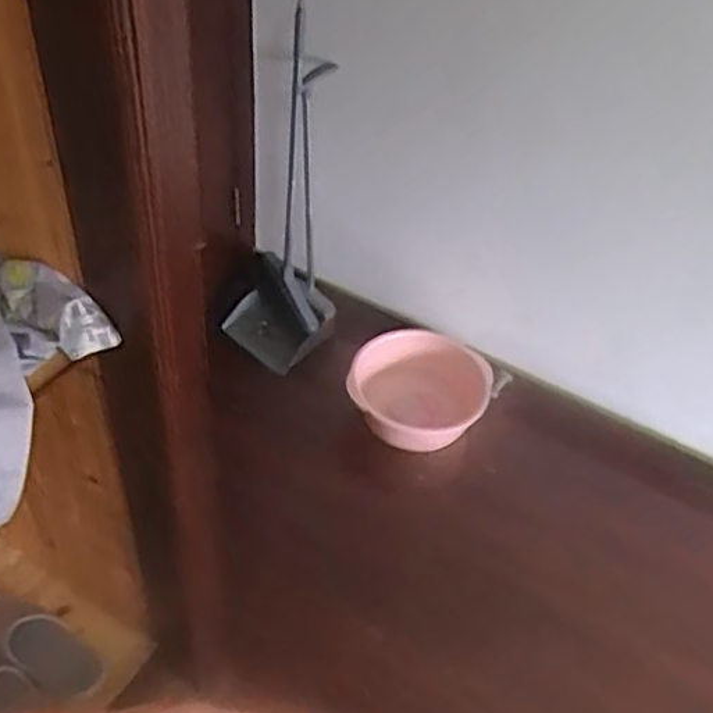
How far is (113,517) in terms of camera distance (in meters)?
1.248

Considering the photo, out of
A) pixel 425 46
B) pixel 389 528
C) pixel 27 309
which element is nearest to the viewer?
pixel 27 309

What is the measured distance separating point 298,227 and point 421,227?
0.294 m

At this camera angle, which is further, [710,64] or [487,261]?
[487,261]

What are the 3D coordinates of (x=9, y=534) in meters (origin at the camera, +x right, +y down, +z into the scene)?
(-0.619, 0.317, 1.488)

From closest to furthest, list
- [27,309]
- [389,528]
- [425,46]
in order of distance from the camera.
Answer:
[27,309] < [425,46] < [389,528]

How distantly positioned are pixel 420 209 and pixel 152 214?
1.294 metres

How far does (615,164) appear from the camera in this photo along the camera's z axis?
190.5 cm

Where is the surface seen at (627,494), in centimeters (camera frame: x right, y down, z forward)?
(61.5, 31.2, 189.4)

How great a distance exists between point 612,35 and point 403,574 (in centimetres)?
124.8

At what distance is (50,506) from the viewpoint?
1309mm

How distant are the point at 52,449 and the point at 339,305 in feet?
3.388

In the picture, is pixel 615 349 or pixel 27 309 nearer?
pixel 27 309

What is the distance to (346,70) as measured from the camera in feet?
5.606

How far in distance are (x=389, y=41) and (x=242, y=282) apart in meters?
0.704

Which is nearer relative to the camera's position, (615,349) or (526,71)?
(526,71)

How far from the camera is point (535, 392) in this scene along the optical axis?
201.1cm

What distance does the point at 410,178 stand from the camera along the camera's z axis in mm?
1908

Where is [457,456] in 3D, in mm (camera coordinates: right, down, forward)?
(239, 236, 1965)

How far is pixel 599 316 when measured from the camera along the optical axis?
2.066m

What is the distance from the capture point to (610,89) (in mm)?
1818

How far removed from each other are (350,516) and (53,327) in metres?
1.213

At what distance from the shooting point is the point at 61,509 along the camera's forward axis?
4.283ft
